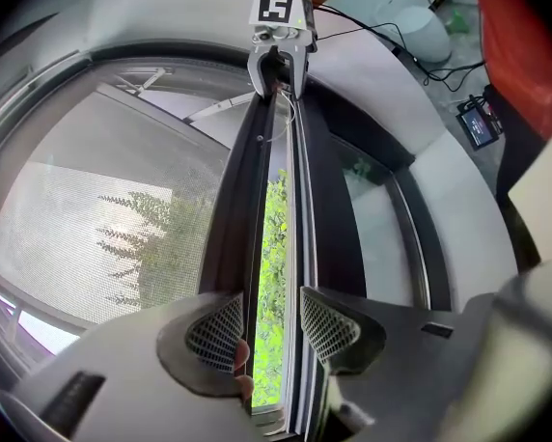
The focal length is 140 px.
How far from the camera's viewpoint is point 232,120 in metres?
0.447

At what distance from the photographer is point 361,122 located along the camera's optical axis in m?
0.444

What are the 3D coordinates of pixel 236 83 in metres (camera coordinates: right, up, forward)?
(-0.115, 0.403, 0.322)

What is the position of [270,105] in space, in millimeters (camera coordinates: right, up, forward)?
(-9, 188, 199)

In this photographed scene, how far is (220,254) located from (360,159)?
72.9cm

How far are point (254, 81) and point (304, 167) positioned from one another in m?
0.214

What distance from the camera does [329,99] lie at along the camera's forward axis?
0.384 m

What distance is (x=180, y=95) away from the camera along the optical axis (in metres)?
0.342

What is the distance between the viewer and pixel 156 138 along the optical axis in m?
0.360

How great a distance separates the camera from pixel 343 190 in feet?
0.599

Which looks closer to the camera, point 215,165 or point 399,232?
point 215,165

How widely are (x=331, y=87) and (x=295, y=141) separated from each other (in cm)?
36.7

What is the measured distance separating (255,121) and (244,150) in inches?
2.46

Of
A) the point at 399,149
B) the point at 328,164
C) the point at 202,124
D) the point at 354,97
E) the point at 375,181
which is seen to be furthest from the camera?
the point at 375,181

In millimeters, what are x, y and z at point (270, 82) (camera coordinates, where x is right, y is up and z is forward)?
(-10, 272, 220)

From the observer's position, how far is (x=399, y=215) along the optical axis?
580 millimetres

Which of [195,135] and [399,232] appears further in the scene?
[399,232]

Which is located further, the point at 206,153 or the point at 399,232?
the point at 399,232

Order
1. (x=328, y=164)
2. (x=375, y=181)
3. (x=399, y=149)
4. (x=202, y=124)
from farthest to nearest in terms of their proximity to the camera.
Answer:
(x=375, y=181)
(x=399, y=149)
(x=202, y=124)
(x=328, y=164)

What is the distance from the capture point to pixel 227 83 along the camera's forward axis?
32.3 centimetres

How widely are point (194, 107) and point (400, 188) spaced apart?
0.964m

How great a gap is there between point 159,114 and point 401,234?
1.092m

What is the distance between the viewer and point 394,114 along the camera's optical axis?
1.299 ft
